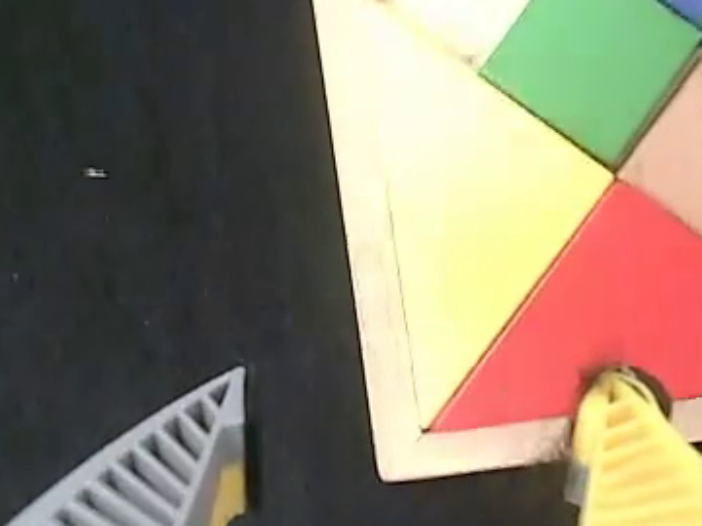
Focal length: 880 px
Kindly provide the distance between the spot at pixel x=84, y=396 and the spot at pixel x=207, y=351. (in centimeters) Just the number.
3.0
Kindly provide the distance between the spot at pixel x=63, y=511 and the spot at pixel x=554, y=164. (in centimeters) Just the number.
13.3
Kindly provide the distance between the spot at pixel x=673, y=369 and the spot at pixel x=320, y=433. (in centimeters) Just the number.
7.6
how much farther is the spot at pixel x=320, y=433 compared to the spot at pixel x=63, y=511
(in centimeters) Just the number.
10.0
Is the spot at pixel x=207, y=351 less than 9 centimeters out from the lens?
No
